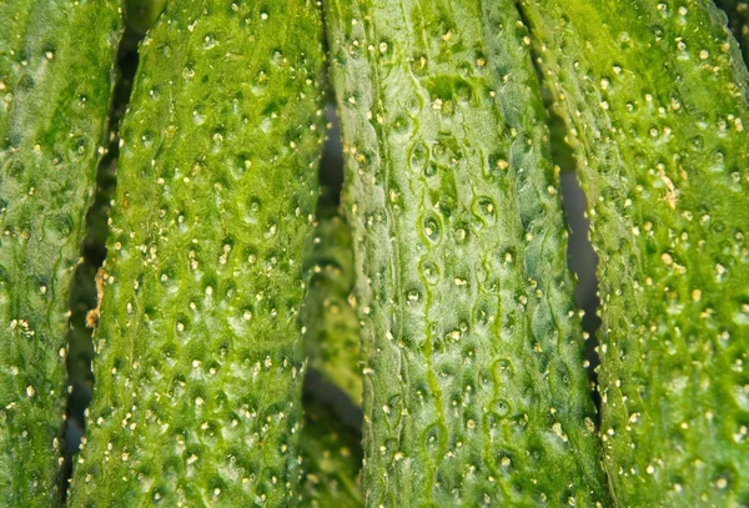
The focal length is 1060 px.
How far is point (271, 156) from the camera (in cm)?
17.9
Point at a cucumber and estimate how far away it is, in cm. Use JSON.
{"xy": [332, 306], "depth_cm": 20.6}
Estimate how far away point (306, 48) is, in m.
0.182
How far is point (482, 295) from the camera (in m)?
0.177
